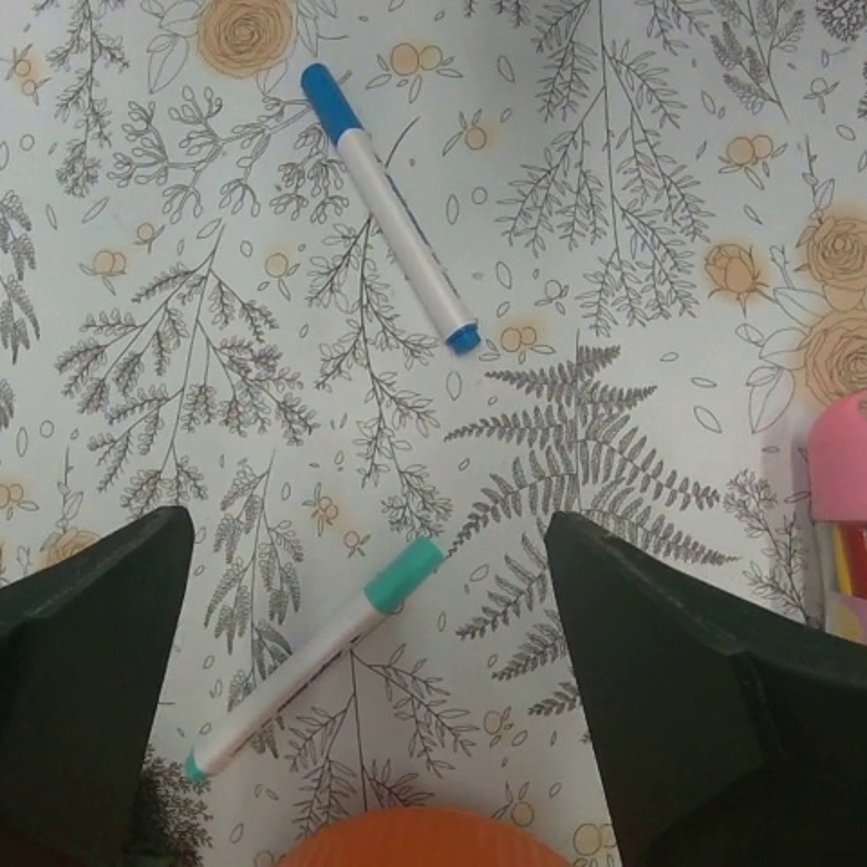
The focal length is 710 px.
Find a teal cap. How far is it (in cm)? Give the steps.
Position in the image: (407, 573)
Endpoints: (372, 605), (434, 544)
Size in the image = √((434 - 372)² + (605 - 544)²) = 87 px
True size ≈ 3.1 cm
Distance from the camera = focal length × true size / size in the image = 710 × 3.1 / 87 = 25.3 cm
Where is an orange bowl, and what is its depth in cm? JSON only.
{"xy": [407, 835], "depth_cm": 21.6}
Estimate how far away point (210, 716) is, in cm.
26.6
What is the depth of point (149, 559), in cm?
12.7
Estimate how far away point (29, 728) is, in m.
0.09
